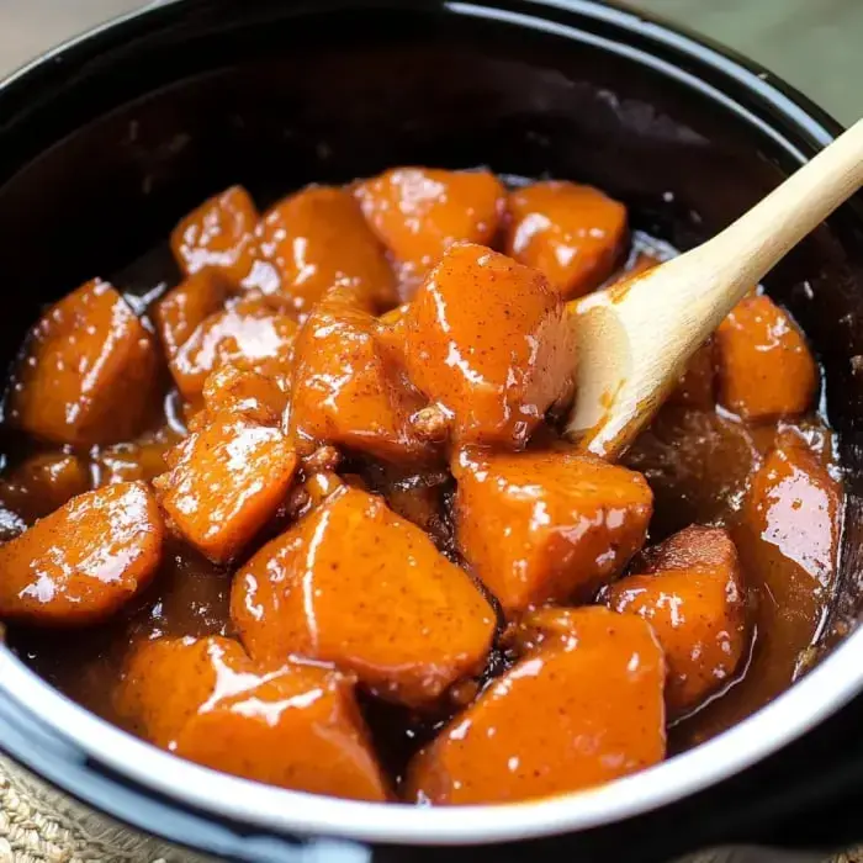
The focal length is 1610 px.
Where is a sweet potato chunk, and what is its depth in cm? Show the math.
Position in the image: (250, 718)
Edge pixels: (125, 671), (379, 769)
Size in the image = sqrt((379 - 125)**2 + (769 - 671)**2) = 272 px
Real size ~ 5.0 cm
Depth = focal length * real size / size in the image = 1610 * 5.0 / 272 = 29.6 cm
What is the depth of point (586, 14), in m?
0.39
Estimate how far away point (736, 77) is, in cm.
38.2
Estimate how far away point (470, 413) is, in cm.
33.0
